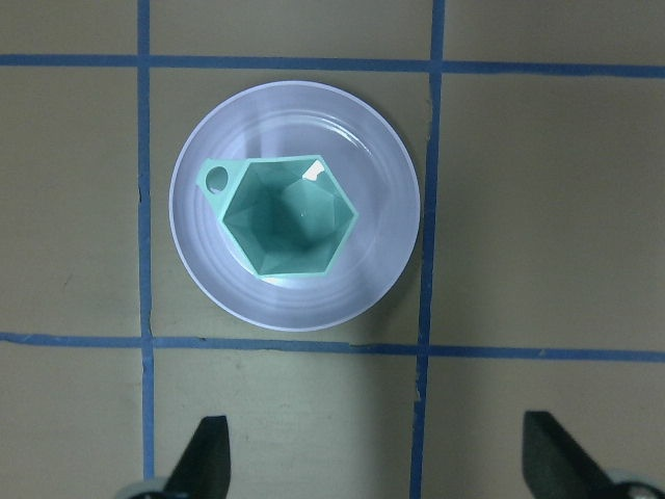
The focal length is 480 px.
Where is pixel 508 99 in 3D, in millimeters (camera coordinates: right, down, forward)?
(142, -125, 394)

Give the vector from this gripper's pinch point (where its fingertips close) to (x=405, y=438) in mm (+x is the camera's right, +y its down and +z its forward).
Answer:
(50, 108, 267)

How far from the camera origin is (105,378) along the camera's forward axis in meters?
0.43

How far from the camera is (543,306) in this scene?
41.2cm

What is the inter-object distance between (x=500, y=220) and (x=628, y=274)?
11.8 cm

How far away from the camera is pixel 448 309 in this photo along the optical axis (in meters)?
0.41

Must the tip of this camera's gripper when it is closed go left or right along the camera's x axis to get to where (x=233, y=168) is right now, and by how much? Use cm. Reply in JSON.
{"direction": "left", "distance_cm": 7.7}

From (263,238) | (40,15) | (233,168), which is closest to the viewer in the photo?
(233,168)

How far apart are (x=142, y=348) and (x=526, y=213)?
0.35 meters

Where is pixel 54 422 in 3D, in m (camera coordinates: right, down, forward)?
(-0.253, 0.154, 0.433)

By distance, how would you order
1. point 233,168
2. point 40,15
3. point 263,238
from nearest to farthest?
1. point 233,168
2. point 263,238
3. point 40,15

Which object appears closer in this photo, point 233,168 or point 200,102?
point 233,168

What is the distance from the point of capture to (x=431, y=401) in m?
0.42

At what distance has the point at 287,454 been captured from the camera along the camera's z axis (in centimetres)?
43.2

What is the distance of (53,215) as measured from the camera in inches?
16.34

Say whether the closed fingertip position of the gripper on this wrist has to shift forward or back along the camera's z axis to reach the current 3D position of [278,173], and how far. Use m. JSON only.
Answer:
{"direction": "forward", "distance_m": 0.185}

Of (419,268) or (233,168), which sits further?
(419,268)

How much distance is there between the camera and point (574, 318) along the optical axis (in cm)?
41.2

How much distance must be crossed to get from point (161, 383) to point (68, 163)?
0.676ft

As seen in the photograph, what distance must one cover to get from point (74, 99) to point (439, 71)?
0.30 metres

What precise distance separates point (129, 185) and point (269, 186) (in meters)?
0.13

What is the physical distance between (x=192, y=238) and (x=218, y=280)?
0.132ft

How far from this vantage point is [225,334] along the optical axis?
422mm

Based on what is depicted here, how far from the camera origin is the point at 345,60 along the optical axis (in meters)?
0.39

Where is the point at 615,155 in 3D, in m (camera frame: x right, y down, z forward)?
(0.231, -0.079, 0.397)

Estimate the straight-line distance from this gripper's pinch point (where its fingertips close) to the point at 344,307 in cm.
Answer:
24.0
